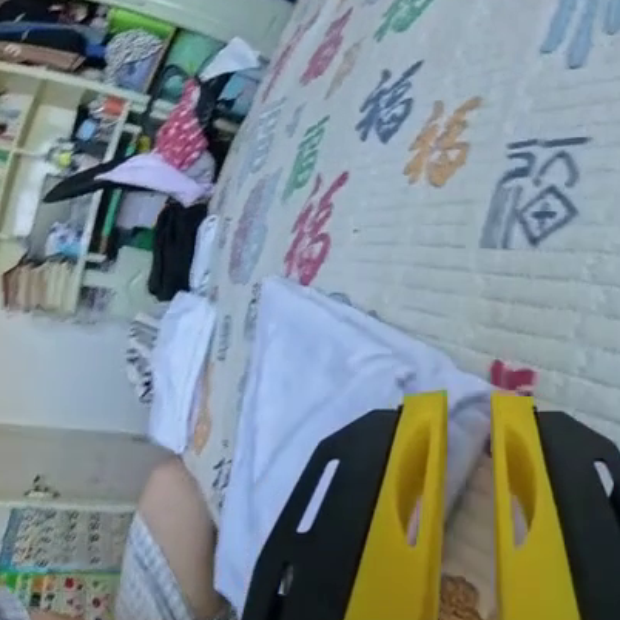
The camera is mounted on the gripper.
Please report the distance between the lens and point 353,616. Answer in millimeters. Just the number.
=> 58
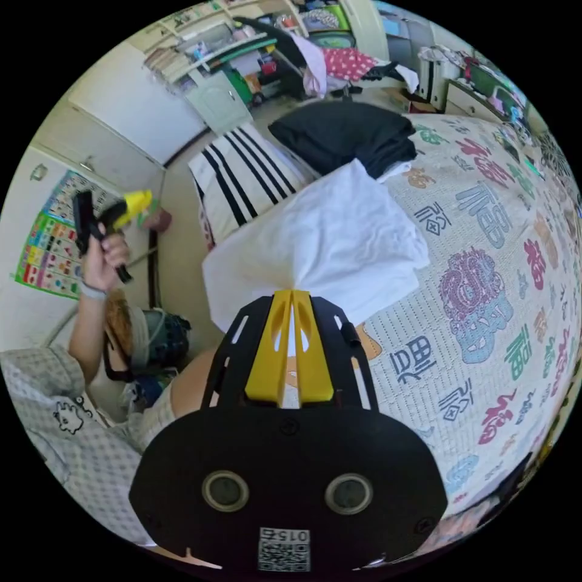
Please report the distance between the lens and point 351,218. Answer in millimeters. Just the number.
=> 130
